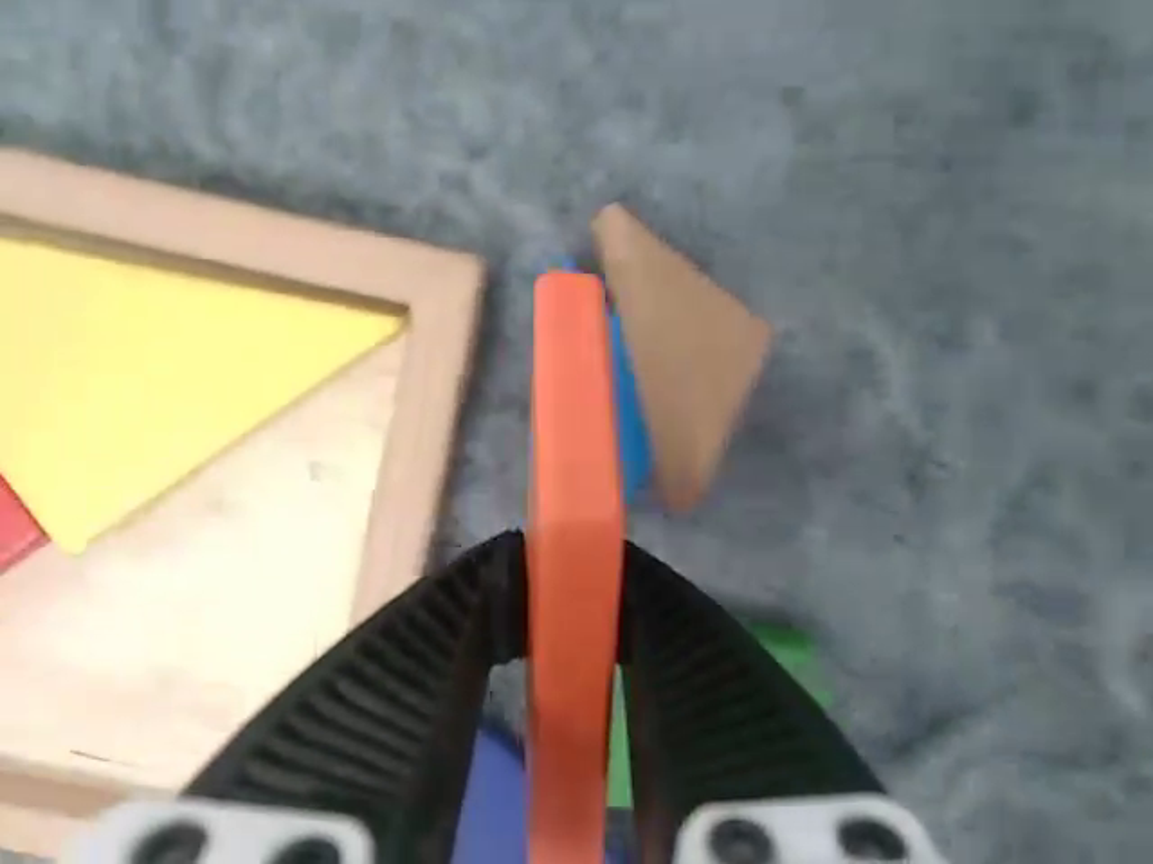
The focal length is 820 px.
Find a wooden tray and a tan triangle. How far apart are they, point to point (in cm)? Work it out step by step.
Wooden tray: at (435, 386), depth ≈ 13.3 cm
Tan triangle: at (694, 351), depth ≈ 13.2 cm
Offset in the image plane ≈ 4.3 cm
Depth offset = 13.3 - 13.2 = 0.1 cm
Total distance = sqrt(offset in the image plane^2 + depth offset^2) = sqrt(4.3^2 + 0.1^2) = 4.3 cm
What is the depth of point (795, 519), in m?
0.146
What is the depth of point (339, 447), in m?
0.142
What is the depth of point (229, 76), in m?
0.136
